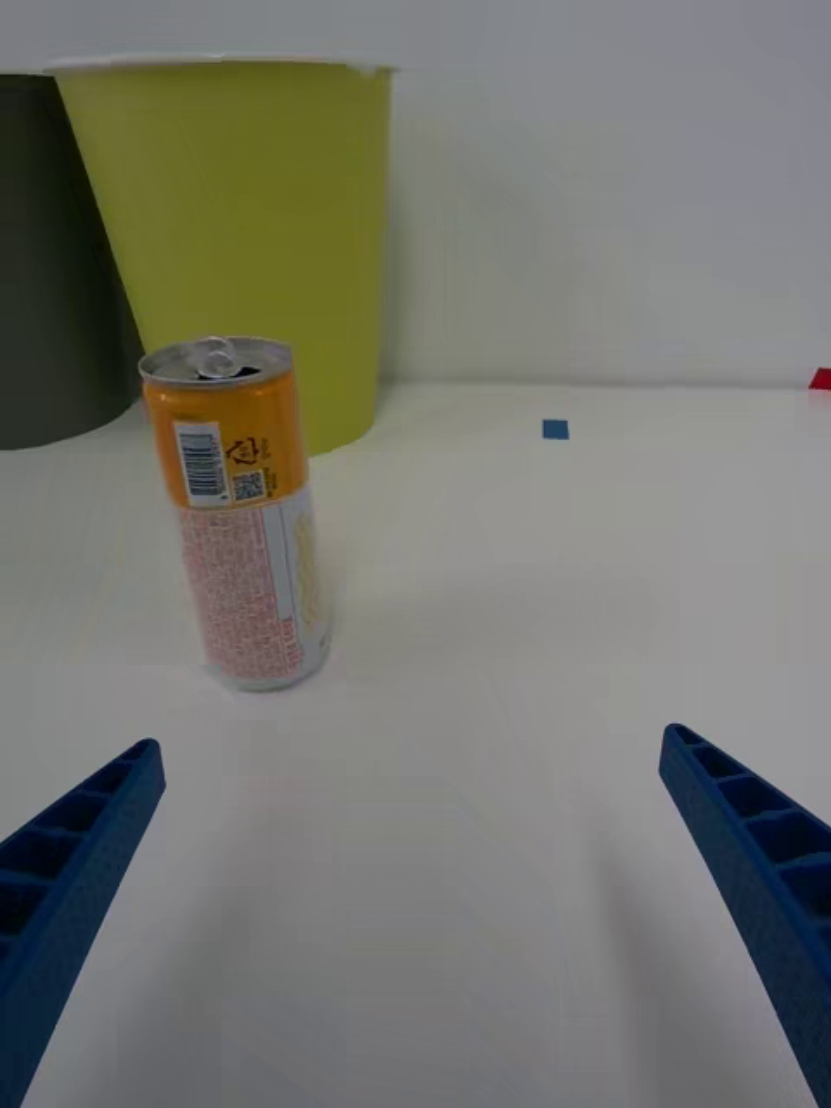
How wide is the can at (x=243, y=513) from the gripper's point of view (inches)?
The can at (x=243, y=513): about 1.8 inches.
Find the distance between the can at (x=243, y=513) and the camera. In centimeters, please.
Approximately 23.3 centimeters.
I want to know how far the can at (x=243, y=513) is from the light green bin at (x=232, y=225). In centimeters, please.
Roughly 22.8 centimeters in a straight line.
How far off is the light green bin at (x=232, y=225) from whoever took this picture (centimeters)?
That's 37.8 centimeters.
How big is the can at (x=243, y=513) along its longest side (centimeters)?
14.0 centimeters, roughly.
